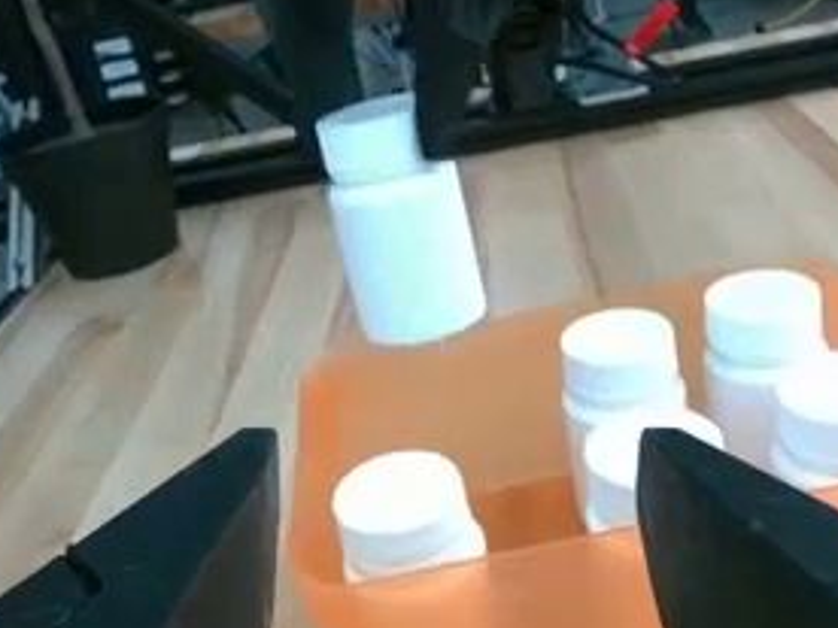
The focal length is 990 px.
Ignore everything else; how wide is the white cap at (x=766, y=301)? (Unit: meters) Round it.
about 0.03 meters

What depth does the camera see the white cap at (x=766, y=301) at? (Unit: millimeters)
about 280 millimeters

